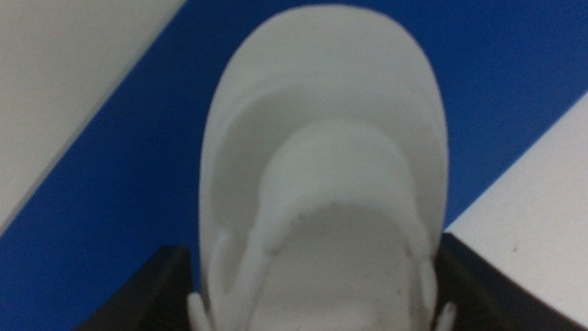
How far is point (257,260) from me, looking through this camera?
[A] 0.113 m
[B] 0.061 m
[A] 0.113 m

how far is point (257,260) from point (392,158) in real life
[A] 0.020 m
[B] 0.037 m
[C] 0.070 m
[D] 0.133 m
[B] 0.037 m

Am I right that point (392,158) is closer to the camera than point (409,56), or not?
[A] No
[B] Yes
[B] Yes

